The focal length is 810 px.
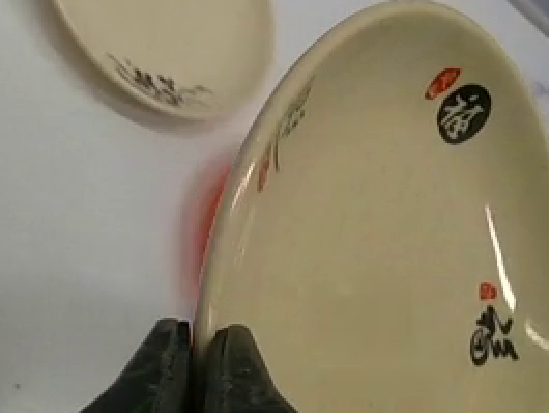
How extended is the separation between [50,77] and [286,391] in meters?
0.238

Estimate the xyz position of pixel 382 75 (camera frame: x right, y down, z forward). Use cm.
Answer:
(2.4, -2.9, 18.6)

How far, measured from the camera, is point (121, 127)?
382mm

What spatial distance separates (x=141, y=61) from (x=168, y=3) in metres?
0.042

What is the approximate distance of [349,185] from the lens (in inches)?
7.29

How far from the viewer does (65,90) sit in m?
0.364

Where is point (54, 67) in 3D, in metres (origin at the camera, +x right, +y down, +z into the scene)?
(-0.099, -0.062, 0.364)

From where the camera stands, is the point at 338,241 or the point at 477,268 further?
the point at 477,268

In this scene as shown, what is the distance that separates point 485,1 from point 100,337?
50.5 centimetres

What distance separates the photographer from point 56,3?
362 mm

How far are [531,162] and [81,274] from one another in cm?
19.8

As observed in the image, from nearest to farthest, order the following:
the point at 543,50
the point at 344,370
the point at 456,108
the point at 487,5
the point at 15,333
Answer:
the point at 344,370
the point at 456,108
the point at 15,333
the point at 487,5
the point at 543,50

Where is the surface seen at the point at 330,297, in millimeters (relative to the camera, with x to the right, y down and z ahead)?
(12, 20, 181)

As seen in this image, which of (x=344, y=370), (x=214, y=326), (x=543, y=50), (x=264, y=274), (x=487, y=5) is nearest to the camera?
(x=214, y=326)

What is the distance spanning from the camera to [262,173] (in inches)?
6.03

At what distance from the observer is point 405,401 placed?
0.654 ft

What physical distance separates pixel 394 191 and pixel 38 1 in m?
0.236

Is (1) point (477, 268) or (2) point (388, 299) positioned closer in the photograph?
(2) point (388, 299)

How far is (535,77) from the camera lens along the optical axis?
2.427ft

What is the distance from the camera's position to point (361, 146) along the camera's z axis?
7.38 inches

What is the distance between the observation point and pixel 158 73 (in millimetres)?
408

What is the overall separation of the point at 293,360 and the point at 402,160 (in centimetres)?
5.8
